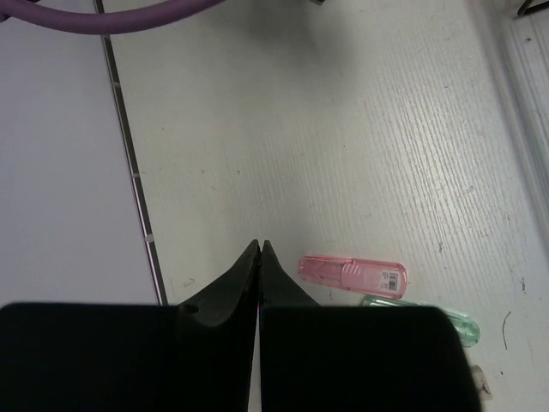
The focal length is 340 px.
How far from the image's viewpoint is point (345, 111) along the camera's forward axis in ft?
0.905

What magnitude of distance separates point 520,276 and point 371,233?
109 mm

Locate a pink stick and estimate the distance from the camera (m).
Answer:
[352, 275], 0.264 m

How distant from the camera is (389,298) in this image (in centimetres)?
26.1

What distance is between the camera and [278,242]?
29.2cm

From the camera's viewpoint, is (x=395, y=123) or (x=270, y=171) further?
(x=270, y=171)

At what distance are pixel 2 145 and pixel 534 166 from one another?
0.518 metres

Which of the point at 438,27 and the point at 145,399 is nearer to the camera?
the point at 145,399

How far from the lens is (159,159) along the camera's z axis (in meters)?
0.323

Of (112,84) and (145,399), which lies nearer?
(145,399)

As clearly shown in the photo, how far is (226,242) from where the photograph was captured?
1.001 feet

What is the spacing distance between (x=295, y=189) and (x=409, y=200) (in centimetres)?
9.2

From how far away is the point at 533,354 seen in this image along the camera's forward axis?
241mm

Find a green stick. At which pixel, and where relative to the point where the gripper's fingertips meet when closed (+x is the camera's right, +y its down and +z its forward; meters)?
[465,329], offset (0.147, 0.070, 0.095)

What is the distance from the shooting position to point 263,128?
295 millimetres

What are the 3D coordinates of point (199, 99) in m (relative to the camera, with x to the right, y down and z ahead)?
(-0.070, -0.104, 0.312)

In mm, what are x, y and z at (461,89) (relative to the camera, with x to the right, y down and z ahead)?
(141, -92, 252)

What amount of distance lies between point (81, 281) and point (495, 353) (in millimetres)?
381

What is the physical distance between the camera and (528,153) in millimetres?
241
